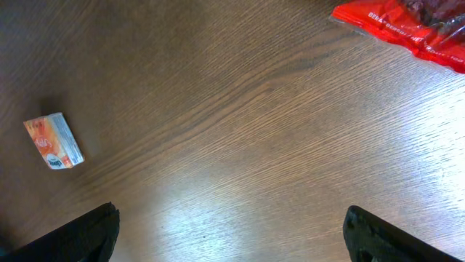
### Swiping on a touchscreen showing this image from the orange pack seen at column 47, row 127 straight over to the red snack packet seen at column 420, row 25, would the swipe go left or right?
Right.

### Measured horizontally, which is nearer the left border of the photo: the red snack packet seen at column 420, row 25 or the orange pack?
The orange pack.

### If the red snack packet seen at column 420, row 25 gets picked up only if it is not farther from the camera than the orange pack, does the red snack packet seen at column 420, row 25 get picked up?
Yes.

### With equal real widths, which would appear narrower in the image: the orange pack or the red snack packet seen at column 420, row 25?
The orange pack.

